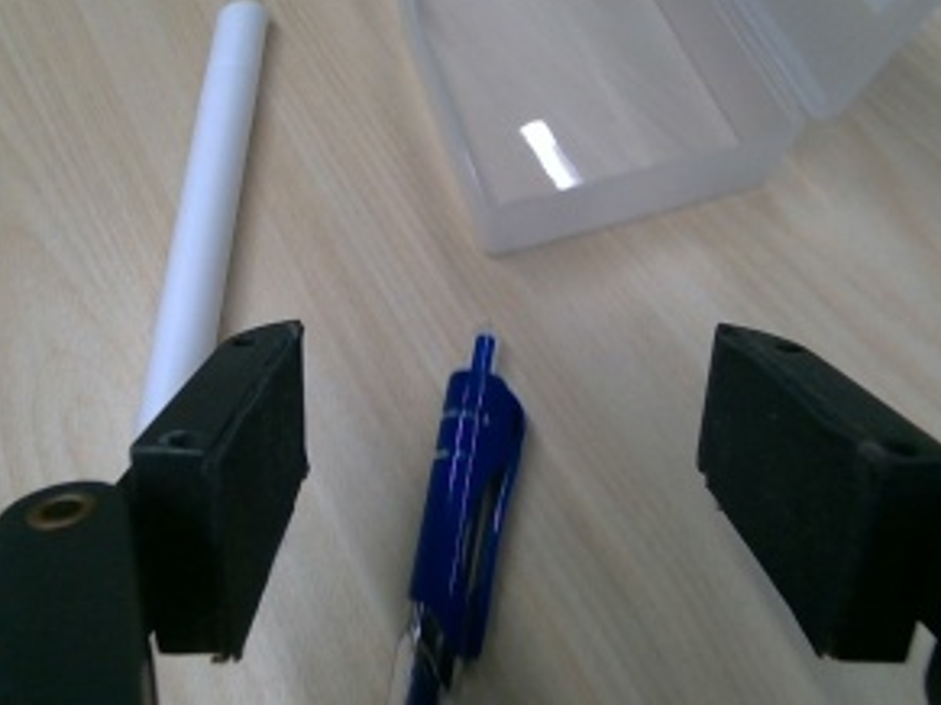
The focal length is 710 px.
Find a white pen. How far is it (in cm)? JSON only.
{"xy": [202, 247], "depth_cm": 15.2}
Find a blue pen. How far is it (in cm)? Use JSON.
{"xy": [480, 412], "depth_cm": 13.2}
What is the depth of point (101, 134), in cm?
17.8
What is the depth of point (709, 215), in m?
0.160
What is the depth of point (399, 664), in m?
0.123
